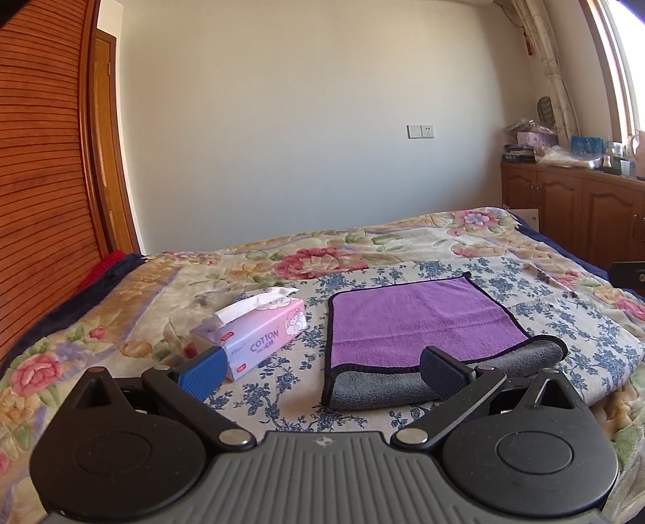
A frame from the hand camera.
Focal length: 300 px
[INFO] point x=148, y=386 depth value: 8.0 centimetres
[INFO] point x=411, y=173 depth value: 173.6 centimetres
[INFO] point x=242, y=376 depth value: 37.5 centimetres
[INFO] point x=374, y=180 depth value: 174.7 centimetres
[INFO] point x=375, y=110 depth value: 158.6 centimetres
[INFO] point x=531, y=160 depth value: 138.3 centimetres
